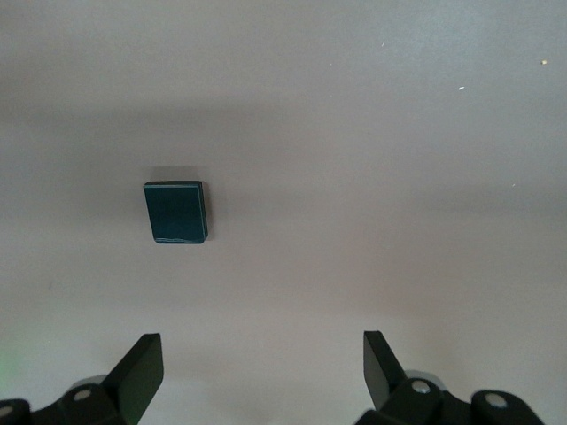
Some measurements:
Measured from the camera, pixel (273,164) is 17 inches away.
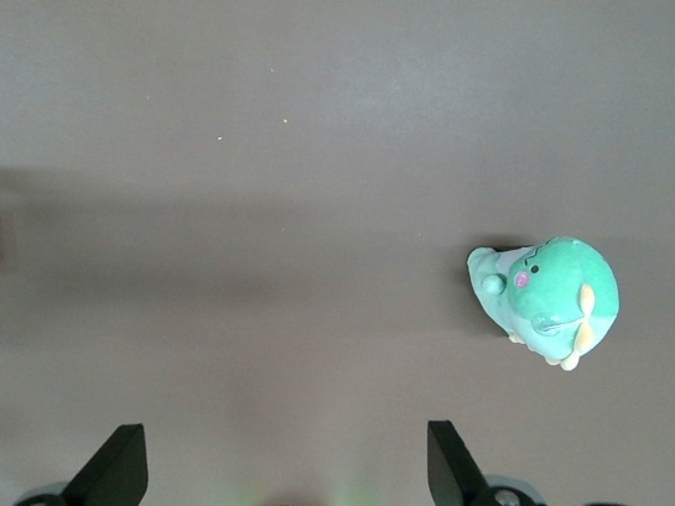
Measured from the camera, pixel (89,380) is 26 inches away.
